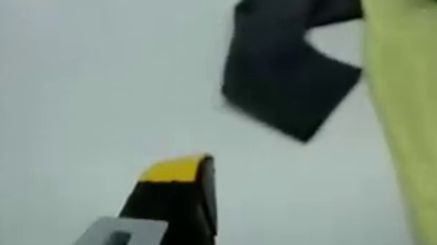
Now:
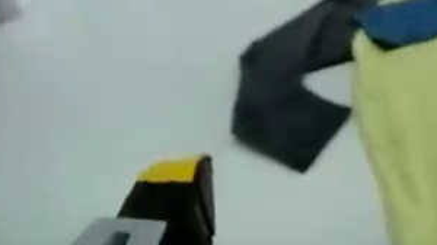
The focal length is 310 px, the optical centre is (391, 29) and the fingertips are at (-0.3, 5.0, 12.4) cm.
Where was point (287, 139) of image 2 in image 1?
[288, 103]
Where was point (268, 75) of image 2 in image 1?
[267, 29]
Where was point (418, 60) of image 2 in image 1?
[432, 24]
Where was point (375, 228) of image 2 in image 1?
[390, 209]
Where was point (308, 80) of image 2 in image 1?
[312, 37]
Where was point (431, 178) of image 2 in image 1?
out of view
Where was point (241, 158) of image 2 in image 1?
[235, 124]
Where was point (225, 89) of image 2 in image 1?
[216, 44]
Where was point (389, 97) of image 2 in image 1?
[403, 63]
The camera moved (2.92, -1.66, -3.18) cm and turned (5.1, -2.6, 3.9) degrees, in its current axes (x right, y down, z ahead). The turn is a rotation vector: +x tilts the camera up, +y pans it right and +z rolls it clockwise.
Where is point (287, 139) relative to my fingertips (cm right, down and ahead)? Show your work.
Same point in image 1: (288, 103)
Lens distortion: too large to triangulate
Estimated depth ≈ 27.0 cm
Right of the camera ≈ -9.9 cm
Down from the camera ≈ 10.5 cm
Offset = (right, down, depth) - fingertips = (-9.9, 10.5, 27.0) - (-0.3, 5.0, 12.4) = (-9.6, 5.5, 14.6) cm
If I closed now, would that point be between the fingertips? no
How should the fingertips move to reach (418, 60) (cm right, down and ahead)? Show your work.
Same point in image 1: (432, 24)
Lens distortion: small
Without the rotation = (432, 24) rotated by (-5.1, 2.6, -3.9) degrees = (447, 48)
Shift in x = 447 - 418 = 29 px
Pixels from centre = 447 - 391 = 56 px
Depth = (focal length * move right - pixels from centre * move ahead) / shift = (310 * 2.92 - 56 * (-3.18)) / 29 = (905.2 - (-178.08)) / 29 = 1083.28 / 29 = 37.4 cm
Right of the camera = (x - centre x) * depth / focal length = (418 - 391) * 37.4 / 310 = 3.3 cm
Down from the camera = (y - centre y) * depth / focal length = (60 - 29) * 37.4 / 310 = 3.7 cm
Offset = (right, down, depth) - fingertips = (3.3, 3.7, 37.4) - (-0.3, 5.0, 12.4) = (3.6, -1.3, 25.0) cm
If I closed now, would that point be between the fingertips? no
